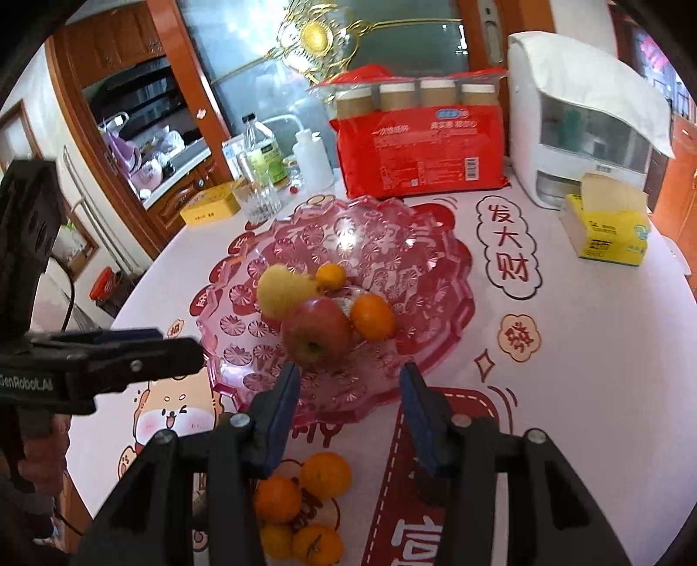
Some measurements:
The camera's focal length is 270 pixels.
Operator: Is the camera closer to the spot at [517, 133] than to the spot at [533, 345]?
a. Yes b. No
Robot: b
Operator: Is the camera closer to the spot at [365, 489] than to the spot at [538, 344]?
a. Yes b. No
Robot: a
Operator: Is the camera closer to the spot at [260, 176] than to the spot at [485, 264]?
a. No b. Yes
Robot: a
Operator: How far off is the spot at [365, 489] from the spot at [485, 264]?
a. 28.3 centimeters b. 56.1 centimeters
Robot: a
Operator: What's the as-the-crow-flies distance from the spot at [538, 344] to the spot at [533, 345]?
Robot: 0.6 centimeters
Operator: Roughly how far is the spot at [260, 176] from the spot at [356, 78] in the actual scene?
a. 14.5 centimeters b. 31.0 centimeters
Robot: b
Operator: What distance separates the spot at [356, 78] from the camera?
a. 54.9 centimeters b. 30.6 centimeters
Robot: b
